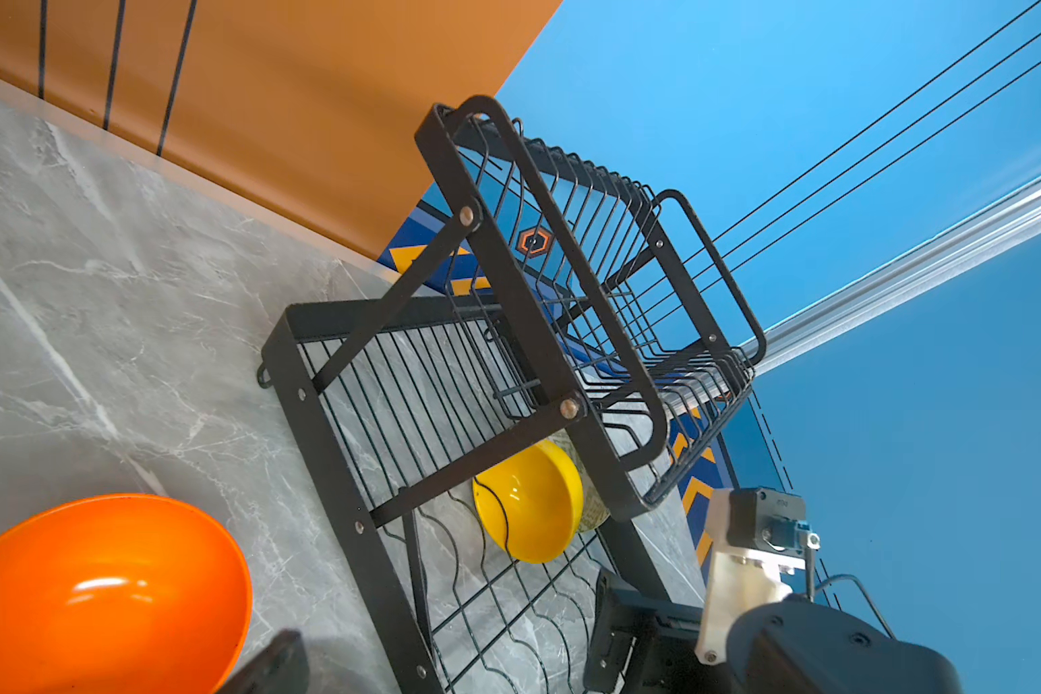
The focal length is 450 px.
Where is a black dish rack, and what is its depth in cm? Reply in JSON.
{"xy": [423, 386], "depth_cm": 46.6}
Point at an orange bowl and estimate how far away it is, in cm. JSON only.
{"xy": [81, 633], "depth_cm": 23.1}
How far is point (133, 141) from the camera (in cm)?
38.2
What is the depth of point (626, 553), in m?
0.517
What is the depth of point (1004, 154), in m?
0.522
